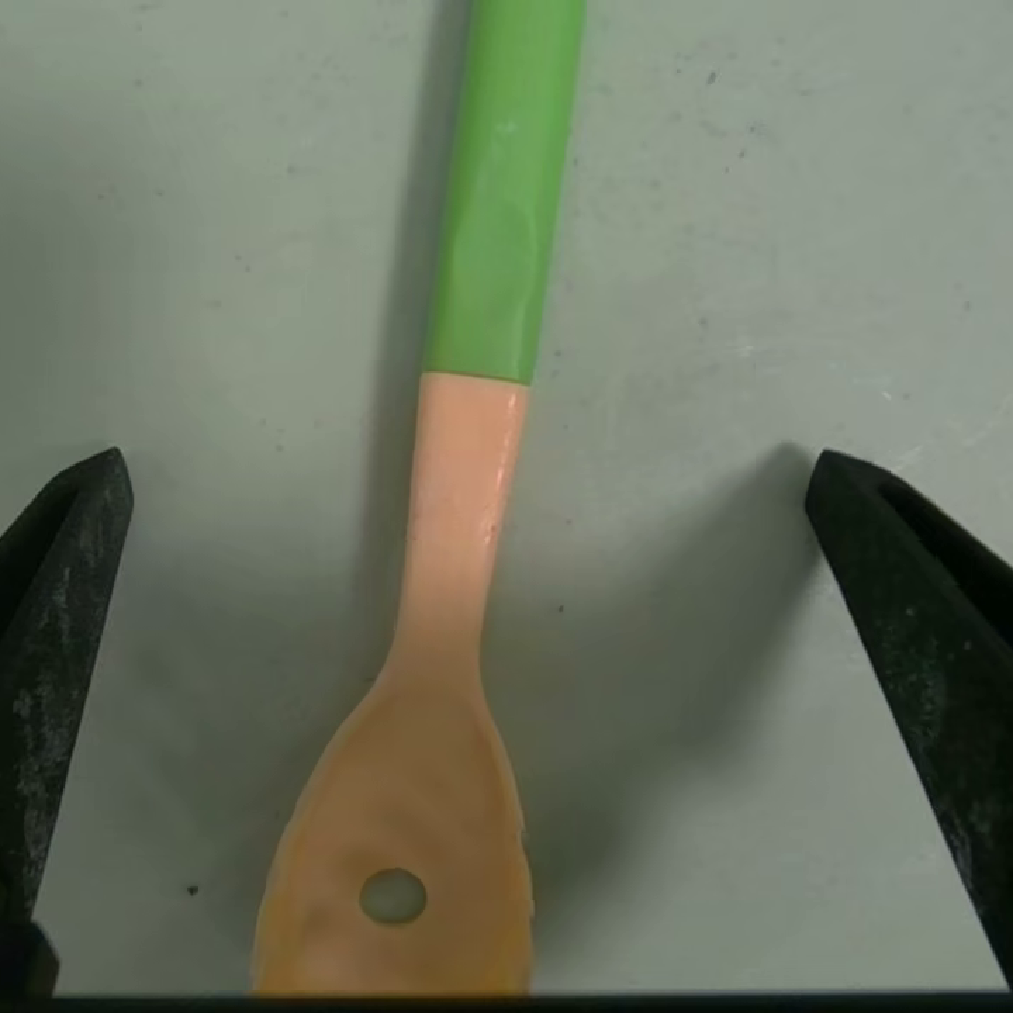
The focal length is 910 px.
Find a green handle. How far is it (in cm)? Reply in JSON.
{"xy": [511, 51], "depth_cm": 11.0}
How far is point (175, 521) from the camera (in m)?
0.127
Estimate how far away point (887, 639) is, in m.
0.103
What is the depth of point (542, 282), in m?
0.113
